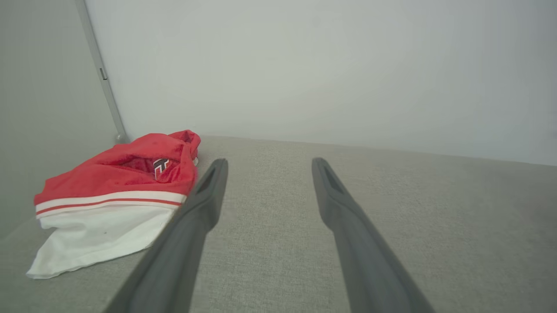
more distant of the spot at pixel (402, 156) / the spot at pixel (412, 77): the spot at pixel (412, 77)
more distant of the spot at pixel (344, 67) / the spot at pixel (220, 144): the spot at pixel (344, 67)
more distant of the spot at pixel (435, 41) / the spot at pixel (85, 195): the spot at pixel (435, 41)
